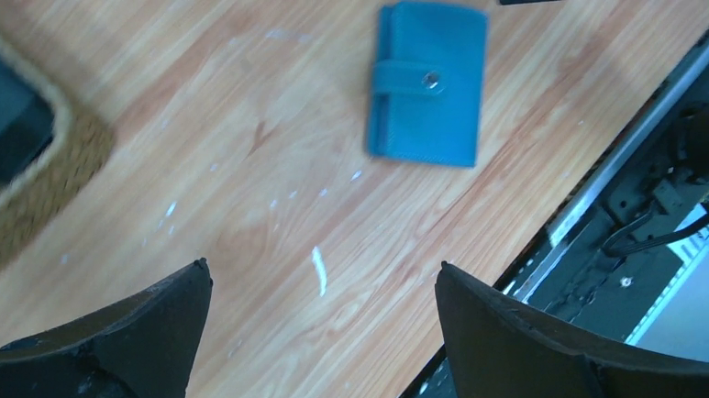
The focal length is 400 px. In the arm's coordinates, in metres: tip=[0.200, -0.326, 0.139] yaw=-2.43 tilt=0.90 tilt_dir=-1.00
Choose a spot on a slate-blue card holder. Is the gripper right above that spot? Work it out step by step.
Slate-blue card holder: pixel (429, 64)
Spot straight below the gripper: (291, 248)
Error right in the picture ≈ 0.085 m
Error up in the picture ≈ 0.121 m
Picture right, in the arm's axes = (cos(yaw), sin(yaw)) = (cos(-2.43), sin(-2.43)) = (-0.757, -0.653)
Picture up, in the arm's axes = (-sin(yaw), cos(yaw)) = (0.653, -0.757)
Move = error right × picture right + error up × picture up = 0.085 × (-0.757, -0.653) + 0.121 × (0.653, -0.757) = (0.015, -0.147) m
New position = tip + move = (0.200, -0.326) + (0.015, -0.147) = (0.215, -0.473) m
Distance to move = √(0.015² + (-0.147)²) = 0.148 m
Lined up (within 0.02 m)? 0.148 ≥ 0.02, so no
